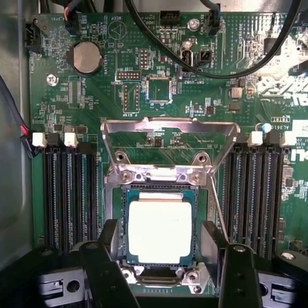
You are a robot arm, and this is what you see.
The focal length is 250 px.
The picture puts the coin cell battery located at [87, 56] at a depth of sixteen centimetres.
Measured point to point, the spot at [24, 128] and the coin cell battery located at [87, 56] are six centimetres apart.
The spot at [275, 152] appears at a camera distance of seventeen centimetres.
